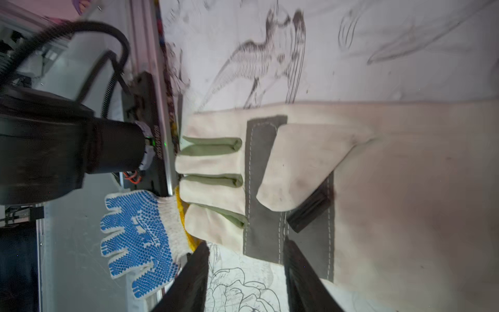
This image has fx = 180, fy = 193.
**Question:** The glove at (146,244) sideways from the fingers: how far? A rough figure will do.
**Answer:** Left 13 centimeters.

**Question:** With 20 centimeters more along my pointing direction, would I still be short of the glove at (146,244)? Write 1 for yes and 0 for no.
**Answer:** 0

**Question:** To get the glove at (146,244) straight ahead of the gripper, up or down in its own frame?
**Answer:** Down.

